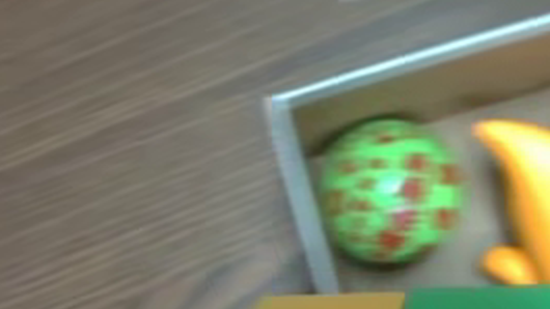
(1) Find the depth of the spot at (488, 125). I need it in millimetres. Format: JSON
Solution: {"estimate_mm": 285}
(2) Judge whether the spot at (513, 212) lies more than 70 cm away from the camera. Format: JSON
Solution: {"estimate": false}
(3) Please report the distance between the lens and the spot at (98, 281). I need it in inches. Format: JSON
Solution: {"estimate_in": 14.4}
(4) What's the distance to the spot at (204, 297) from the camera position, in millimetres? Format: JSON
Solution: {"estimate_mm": 353}
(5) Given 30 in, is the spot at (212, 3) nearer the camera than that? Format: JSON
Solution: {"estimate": true}
